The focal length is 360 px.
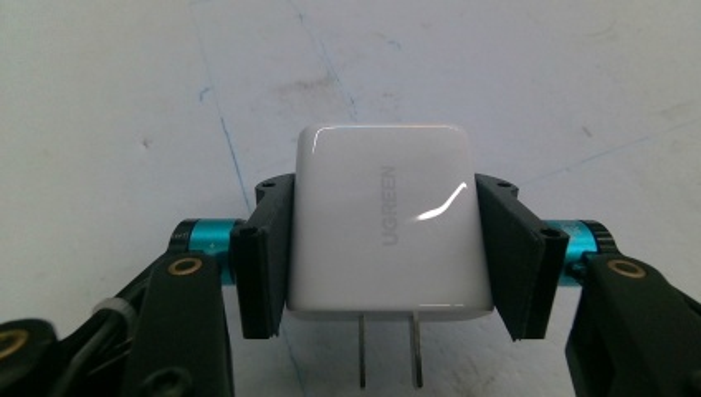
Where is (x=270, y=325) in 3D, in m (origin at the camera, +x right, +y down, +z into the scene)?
(-0.017, 0.027, 0.076)

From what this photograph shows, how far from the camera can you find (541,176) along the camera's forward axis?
14.4 centimetres

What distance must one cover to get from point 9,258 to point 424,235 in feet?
0.472

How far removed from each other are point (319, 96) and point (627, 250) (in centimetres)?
13.6

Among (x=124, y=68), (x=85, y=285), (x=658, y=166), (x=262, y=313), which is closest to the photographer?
(x=262, y=313)

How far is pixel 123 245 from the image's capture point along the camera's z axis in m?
0.129

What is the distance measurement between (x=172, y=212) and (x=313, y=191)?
0.070 m

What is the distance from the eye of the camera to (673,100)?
0.164m

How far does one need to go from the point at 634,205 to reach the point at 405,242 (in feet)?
0.355

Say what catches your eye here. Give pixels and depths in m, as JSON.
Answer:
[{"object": "white UGREEN charger", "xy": [387, 222], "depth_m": 0.091}]

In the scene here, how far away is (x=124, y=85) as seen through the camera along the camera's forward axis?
166 mm

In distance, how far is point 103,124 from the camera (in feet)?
0.508

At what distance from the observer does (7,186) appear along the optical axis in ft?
0.458

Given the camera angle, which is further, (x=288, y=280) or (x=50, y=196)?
(x=50, y=196)

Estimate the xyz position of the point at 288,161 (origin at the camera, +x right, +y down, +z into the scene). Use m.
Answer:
(-0.025, -0.015, 0.146)

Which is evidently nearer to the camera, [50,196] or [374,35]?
[50,196]

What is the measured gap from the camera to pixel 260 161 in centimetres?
14.6

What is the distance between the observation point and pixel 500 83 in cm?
16.8
